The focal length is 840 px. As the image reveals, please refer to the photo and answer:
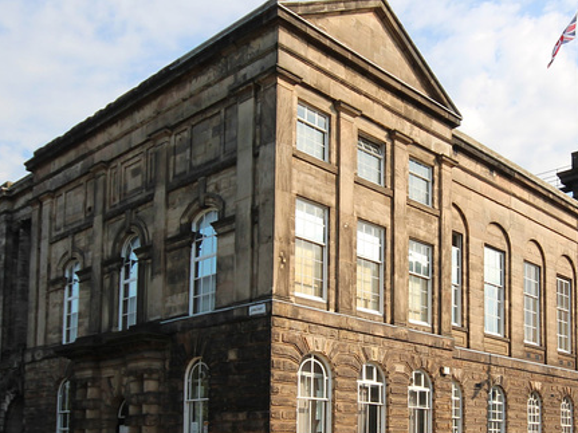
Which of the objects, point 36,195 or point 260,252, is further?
point 36,195

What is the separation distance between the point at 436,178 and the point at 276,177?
8.11 metres

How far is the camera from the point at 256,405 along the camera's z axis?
20.7 metres

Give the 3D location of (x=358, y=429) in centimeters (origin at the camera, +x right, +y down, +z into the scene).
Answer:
(196, 600, 2330)

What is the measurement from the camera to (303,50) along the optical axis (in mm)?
23274

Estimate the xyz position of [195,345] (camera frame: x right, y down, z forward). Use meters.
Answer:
(-2.56, 3.53, 23.08)

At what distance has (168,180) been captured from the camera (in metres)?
26.1

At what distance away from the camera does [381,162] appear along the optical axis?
2600 centimetres

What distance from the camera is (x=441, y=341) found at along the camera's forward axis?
26475 mm

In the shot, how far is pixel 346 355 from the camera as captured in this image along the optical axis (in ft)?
74.7

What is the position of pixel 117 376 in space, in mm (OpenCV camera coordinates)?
(-5176, 4835, 25624)

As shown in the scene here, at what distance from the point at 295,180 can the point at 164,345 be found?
606 cm

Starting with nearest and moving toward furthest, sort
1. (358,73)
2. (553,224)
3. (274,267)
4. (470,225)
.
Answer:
(274,267), (358,73), (470,225), (553,224)

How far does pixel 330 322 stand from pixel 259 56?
7464 mm

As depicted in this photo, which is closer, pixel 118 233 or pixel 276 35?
pixel 276 35

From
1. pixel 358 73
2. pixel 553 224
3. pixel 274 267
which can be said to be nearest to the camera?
pixel 274 267

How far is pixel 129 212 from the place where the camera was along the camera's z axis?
27.8m

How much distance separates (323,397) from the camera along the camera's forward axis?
2223 cm

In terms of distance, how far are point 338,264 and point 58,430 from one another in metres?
13.1

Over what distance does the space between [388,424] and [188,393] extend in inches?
227

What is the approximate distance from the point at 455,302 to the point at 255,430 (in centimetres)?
1105

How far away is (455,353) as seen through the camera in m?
27.8
